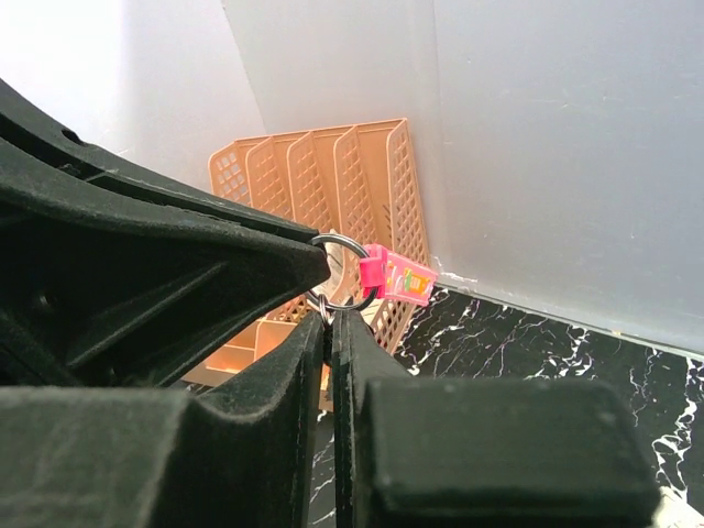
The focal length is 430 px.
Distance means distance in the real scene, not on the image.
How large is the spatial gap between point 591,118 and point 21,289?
53.8 centimetres

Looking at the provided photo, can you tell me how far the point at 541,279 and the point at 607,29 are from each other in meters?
0.320

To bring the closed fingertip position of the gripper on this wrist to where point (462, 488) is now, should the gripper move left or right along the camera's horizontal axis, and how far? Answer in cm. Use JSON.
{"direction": "right", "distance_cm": 1.6}

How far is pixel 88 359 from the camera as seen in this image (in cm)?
11.3

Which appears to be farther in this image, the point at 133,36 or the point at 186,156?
the point at 186,156

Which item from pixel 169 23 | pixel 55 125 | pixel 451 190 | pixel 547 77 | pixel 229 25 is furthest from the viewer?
pixel 229 25

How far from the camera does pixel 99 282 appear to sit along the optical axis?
114 mm

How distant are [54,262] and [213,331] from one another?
0.159 ft

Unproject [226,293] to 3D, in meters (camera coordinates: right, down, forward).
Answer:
(-0.039, 0.008, 0.133)

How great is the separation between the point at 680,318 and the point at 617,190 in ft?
0.566

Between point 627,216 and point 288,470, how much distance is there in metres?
0.546

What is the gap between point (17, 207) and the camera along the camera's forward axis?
0.301 ft

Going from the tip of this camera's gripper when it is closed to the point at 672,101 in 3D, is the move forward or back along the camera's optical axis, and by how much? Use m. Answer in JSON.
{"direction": "forward", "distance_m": 0.271}

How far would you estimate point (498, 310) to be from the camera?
641 millimetres

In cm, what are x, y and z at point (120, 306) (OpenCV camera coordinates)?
(-6.5, 1.1, 12.0)

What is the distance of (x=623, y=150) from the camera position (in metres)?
0.471

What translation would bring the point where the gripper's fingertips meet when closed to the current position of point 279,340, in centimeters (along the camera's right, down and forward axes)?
(-9.4, 8.4, 45.6)

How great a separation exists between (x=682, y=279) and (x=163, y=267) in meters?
0.568

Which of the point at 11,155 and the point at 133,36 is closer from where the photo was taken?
the point at 11,155

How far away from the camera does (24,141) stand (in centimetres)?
10.5

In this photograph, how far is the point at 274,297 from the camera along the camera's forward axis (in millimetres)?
142

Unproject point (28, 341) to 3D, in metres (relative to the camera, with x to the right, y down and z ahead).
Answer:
(-0.075, 0.017, 0.099)

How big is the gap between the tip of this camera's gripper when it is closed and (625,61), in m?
0.458

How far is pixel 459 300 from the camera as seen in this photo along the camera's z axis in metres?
0.683

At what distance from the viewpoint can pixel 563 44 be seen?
0.461 m

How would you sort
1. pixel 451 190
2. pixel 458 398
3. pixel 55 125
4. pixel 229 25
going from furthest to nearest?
pixel 229 25
pixel 451 190
pixel 55 125
pixel 458 398

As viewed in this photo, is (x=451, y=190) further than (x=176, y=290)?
Yes
